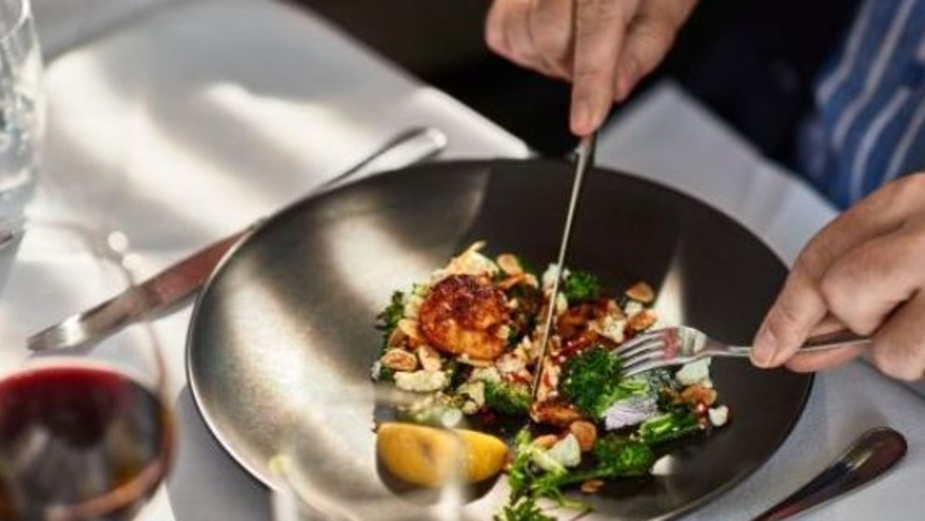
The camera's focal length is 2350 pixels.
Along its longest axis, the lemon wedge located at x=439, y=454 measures 0.056 m.
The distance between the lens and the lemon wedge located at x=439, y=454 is 0.996 m.
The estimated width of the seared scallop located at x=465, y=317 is 0.041 m.
